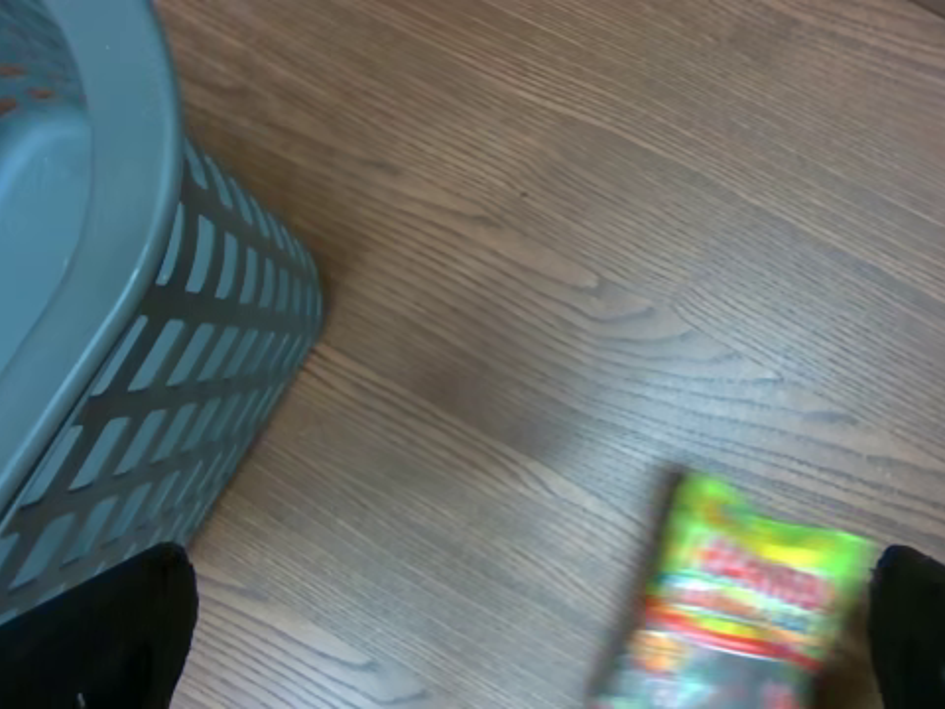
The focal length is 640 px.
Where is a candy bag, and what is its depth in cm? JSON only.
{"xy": [758, 580], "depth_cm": 39.7}
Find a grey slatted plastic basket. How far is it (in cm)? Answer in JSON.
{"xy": [107, 304], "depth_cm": 15.1}
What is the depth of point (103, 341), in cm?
15.1
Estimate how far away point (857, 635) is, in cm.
39.5
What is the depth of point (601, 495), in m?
0.407
